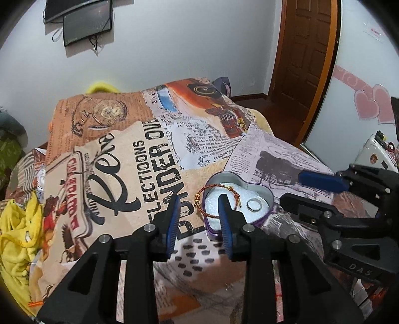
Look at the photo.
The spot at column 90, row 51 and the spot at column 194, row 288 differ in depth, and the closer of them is the spot at column 194, row 288.
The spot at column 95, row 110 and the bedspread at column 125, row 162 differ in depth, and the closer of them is the bedspread at column 125, row 162.
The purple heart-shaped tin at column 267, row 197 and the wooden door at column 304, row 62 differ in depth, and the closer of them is the purple heart-shaped tin.
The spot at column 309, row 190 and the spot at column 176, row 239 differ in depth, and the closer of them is the spot at column 176, row 239.
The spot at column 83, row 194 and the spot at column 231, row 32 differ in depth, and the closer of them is the spot at column 83, row 194.
